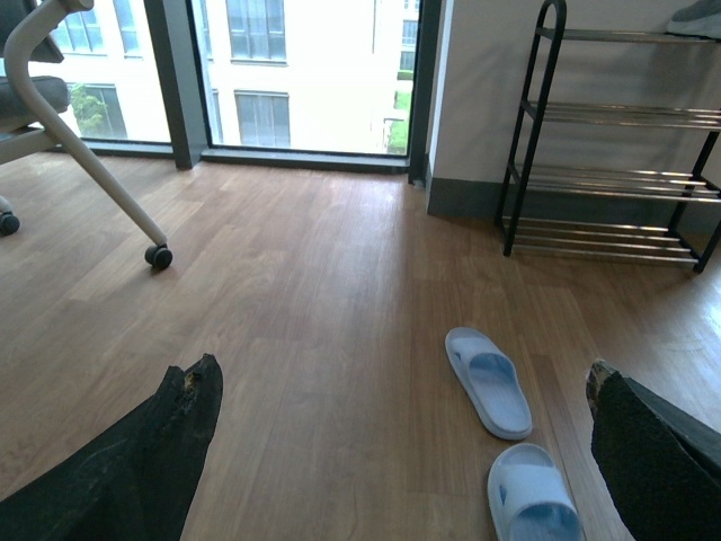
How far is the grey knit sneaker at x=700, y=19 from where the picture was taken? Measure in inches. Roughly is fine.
37 in
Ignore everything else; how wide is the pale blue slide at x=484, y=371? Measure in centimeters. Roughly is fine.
9 cm
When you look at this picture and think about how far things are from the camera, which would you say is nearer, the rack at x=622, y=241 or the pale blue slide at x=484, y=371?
The pale blue slide
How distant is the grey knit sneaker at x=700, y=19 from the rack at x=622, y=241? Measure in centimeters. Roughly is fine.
52 cm
